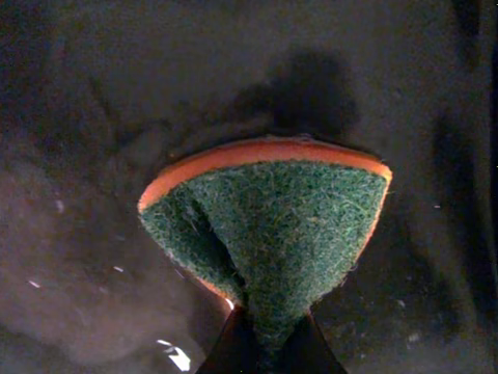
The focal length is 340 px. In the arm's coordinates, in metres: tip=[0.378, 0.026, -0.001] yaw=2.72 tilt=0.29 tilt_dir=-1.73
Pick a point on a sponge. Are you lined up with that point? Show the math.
Sponge: at (274, 222)
Where the gripper would land: (271, 302)
Error right in the picture ≈ 0.001 m
Error up in the picture ≈ 0.028 m
Picture right, in the arm's axes = (cos(yaw), sin(yaw)) = (cos(2.72), sin(2.72)) = (-0.912, 0.409)
Picture up, in the arm's axes = (-sin(yaw), cos(yaw)) = (-0.409, -0.912)
Move = error right × picture right + error up × picture up = 0.001 × (-0.912, 0.409) + 0.028 × (-0.409, -0.912) = (-0.012, -0.025) m
New position = tip + move = (0.378, 0.026) + (-0.012, -0.025) = (0.366, 0.001) m
Distance to move = √((-0.012)² + (-0.025)²) = 0.028 m
Lined up (within 0.02 m)? 0.028 ≥ 0.02, so no
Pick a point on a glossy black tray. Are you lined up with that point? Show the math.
Glossy black tray: at (67, 125)
Where the gripper would land: (271, 302)
Error right in the picture ≈ -0.055 m
Error up in the picture ≈ 0.051 m
Picture right, in the arm's axes = (cos(yaw), sin(yaw)) = (cos(2.72), sin(2.72)) = (-0.912, 0.409)
Picture up, in the arm's axes = (-sin(yaw), cos(yaw)) = (-0.409, -0.912)
Move = error right × picture right + error up × picture up = -0.055 × (-0.912, 0.409) + 0.051 × (-0.409, -0.912) = (0.029, -0.069) m
New position = tip + move = (0.378, 0.026) + (0.029, -0.069) = (0.407, -0.043) m
Distance to move = √(0.029² + (-0.069)²) = 0.075 m
Lined up (within 0.02 m)? 0.075 ≥ 0.02, so no
